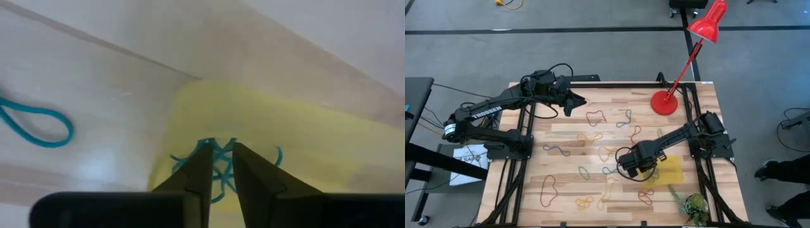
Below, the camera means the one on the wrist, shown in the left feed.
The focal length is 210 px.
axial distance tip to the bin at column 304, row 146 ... 1.6 inches
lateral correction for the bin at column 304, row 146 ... right
